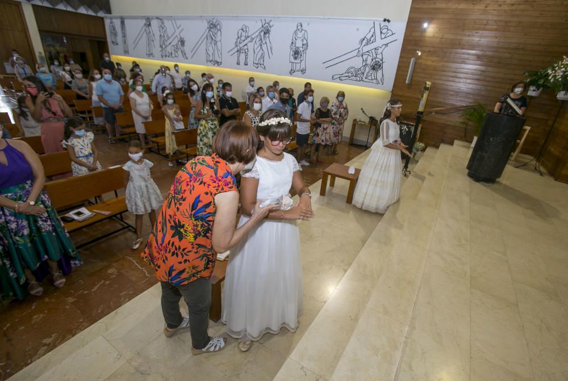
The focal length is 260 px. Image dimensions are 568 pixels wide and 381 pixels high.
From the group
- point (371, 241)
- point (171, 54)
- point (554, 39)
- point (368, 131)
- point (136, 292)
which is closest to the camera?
point (136, 292)

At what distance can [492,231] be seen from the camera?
3160 millimetres

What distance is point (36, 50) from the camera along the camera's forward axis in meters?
11.7

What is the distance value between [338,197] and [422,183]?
1.72m

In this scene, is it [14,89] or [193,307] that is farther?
[14,89]

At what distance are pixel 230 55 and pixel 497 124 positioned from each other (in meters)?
9.49

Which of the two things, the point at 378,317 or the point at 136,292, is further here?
the point at 136,292

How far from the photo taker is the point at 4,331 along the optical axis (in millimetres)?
2307

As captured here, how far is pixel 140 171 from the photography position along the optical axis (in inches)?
126

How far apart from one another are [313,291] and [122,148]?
641cm

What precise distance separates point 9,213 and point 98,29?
16.3 metres

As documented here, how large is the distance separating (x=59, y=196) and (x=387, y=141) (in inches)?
171

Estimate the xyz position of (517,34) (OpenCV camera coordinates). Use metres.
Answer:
(5.48, -3.67, 6.15)

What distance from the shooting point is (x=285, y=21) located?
8.85m

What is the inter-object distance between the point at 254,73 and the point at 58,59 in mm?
10617

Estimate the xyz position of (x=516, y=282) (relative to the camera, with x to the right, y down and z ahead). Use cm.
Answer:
(212, 84, 239)

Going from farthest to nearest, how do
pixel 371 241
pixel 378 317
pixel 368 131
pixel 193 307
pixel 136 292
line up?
pixel 368 131 → pixel 371 241 → pixel 136 292 → pixel 378 317 → pixel 193 307

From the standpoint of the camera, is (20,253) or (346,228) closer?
(20,253)

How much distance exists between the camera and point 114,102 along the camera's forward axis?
6918 millimetres

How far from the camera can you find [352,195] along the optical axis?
459 cm

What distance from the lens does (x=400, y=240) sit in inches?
123

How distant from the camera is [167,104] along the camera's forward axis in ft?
19.7

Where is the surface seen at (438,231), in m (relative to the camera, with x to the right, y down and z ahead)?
(1.84, 0.48, 3.12)
